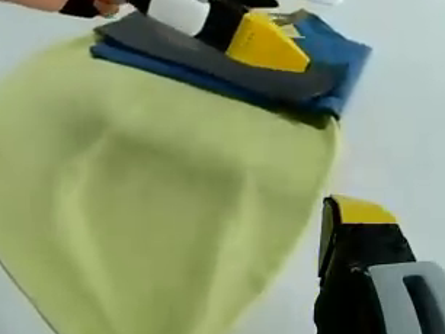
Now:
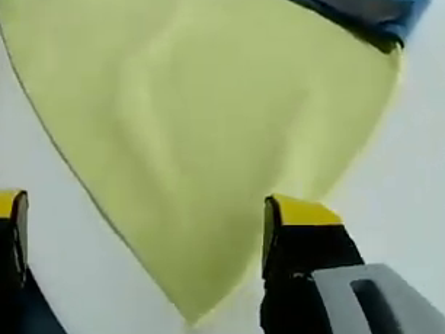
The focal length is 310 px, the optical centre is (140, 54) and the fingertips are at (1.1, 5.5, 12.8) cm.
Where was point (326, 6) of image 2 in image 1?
[255, 94]
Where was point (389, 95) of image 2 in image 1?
[325, 176]
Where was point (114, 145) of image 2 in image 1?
[52, 261]
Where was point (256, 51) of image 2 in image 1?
[183, 156]
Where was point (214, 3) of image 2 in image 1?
[143, 107]
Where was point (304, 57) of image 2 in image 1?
[232, 155]
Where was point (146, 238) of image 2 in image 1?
out of view
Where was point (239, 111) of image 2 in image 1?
[168, 220]
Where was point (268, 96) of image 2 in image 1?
[196, 201]
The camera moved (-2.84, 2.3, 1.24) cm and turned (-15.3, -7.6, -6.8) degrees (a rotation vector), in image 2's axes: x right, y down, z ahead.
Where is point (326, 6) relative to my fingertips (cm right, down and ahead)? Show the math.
In image 1: (255, 94)
Lens distortion: too large to triangulate
Depth ≈ 24.0 cm
Right of the camera ≈ 16.7 cm
Down from the camera ≈ -4.3 cm
Offset = (right, down, depth) − fingertips = (16.7, -4.3, 24.0) − (1.1, 5.5, 12.8) = (15.6, -9.8, 11.2) cm
Between the fingers? no
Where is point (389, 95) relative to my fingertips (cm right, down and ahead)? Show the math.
In image 1: (325, 176)
Lens distortion: too large to triangulate
Depth ≈ 15.8 cm
Right of the camera ≈ 16.8 cm
Down from the camera ≈ 2.8 cm
Offset = (right, down, depth) − fingertips = (16.8, 2.8, 15.8) − (1.1, 5.5, 12.8) = (15.7, -2.7, 3.0) cm
Between the fingers? no
